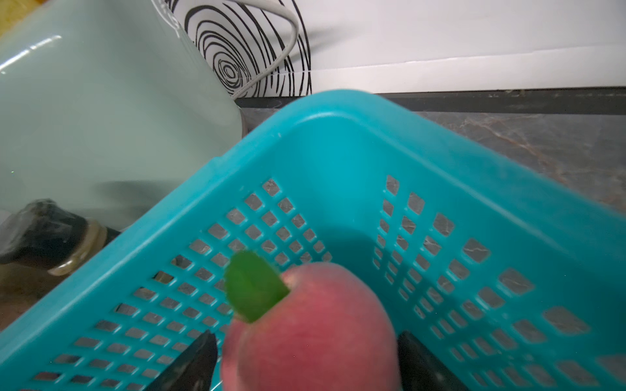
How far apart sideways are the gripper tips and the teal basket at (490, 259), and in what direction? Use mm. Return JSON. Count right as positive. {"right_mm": 52}
